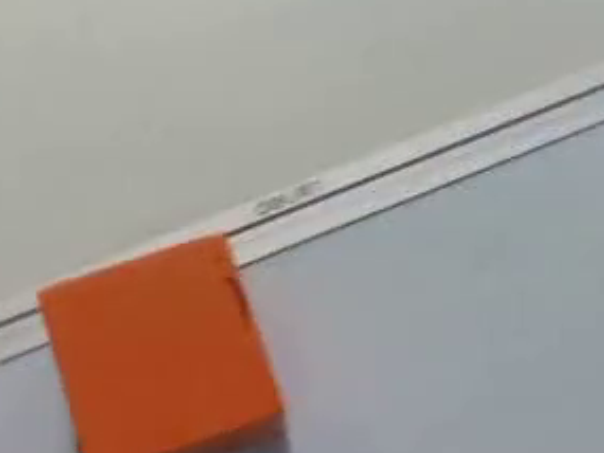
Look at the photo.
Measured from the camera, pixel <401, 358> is 36.9 cm away.
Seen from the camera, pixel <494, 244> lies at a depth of 38.0 cm.
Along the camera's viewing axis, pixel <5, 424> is 36.3 cm out.
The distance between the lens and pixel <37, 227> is 38.5 cm.
